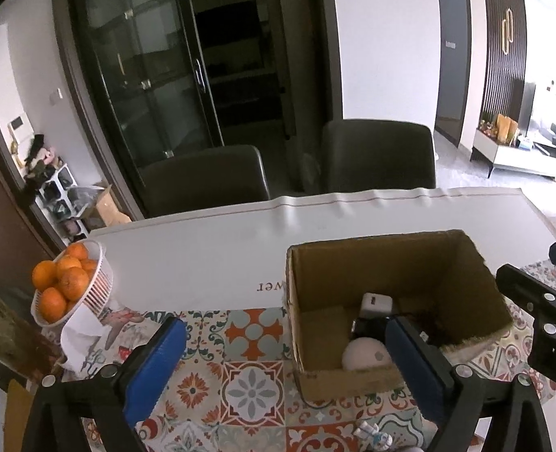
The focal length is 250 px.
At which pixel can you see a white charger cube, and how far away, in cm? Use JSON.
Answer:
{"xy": [376, 304], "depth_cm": 31.6}

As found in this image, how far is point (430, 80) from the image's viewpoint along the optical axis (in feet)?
3.495

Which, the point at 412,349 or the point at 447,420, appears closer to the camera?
the point at 447,420

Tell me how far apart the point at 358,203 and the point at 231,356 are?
434 mm

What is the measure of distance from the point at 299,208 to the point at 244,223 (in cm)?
13.4

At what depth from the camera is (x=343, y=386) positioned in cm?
20.3

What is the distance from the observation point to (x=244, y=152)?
628 millimetres

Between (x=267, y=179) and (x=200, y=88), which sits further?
(x=267, y=179)

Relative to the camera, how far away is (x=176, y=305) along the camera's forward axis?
42.5 centimetres

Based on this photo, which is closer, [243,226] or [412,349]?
[412,349]

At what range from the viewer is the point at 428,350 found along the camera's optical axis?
72mm

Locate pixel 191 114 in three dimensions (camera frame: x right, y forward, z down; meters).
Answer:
(-0.528, 1.361, -0.689)

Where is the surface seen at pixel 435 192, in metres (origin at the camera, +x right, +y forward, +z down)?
(0.417, 0.570, -0.098)

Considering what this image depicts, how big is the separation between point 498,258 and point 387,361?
0.380 m

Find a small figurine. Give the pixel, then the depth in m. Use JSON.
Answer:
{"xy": [374, 439], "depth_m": 0.201}

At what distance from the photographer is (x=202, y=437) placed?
24.4 centimetres

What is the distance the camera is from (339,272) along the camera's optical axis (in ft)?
1.016

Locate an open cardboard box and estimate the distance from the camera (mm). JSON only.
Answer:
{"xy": [391, 266], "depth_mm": 301}

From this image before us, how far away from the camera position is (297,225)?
54.2 centimetres

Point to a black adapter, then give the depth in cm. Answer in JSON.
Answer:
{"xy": [370, 325], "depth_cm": 31.3}

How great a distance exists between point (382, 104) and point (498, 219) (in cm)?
99.6
